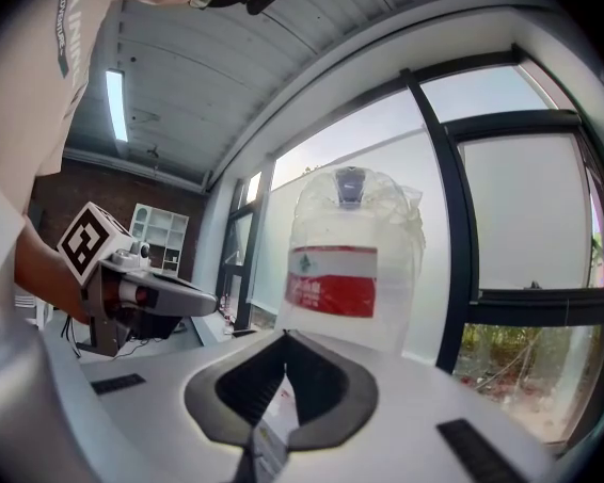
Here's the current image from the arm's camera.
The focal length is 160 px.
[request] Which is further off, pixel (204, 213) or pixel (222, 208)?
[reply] pixel (204, 213)
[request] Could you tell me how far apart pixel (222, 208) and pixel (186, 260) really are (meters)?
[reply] 1.40
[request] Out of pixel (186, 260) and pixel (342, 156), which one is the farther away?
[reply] pixel (186, 260)
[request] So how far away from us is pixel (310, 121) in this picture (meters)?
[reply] 1.44
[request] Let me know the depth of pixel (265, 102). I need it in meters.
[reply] 1.48
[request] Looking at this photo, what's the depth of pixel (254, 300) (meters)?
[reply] 1.57
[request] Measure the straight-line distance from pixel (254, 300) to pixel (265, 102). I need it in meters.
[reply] 2.18
